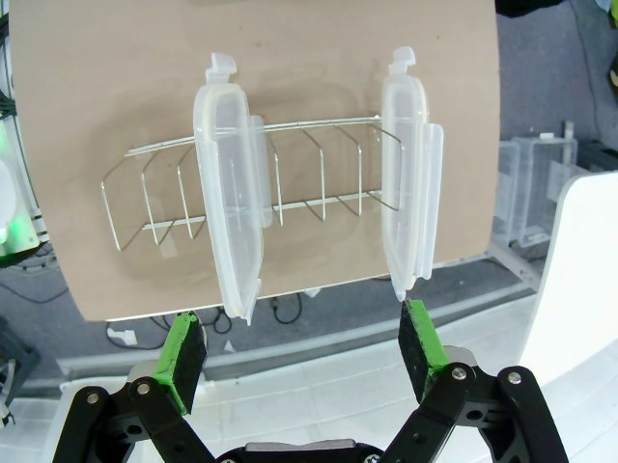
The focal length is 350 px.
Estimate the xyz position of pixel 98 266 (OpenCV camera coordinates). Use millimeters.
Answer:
(-261, 37, 381)

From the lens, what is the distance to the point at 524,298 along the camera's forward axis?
5.960ft

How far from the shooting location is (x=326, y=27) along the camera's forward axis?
0.326 metres

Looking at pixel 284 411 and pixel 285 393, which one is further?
pixel 285 393

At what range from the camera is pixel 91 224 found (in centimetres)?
35.9

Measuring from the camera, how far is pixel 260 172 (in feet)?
1.215

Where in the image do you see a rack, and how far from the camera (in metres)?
(319, 164), 0.387 metres

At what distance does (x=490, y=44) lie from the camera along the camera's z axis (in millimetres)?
361

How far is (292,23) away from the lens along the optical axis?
1.044ft

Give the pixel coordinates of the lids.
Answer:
(233, 193)

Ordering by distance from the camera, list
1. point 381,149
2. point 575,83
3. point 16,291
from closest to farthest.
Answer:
1. point 381,149
2. point 16,291
3. point 575,83

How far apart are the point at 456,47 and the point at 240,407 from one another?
1.488m

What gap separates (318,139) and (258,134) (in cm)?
6.7

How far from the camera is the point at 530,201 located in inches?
61.41

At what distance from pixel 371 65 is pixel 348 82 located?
34 millimetres

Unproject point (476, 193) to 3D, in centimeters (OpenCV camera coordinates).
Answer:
(23.1, -6.0, 44.5)

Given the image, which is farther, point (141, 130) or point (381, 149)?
point (381, 149)

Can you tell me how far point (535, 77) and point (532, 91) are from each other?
0.073m

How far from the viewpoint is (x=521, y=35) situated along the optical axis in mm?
1218
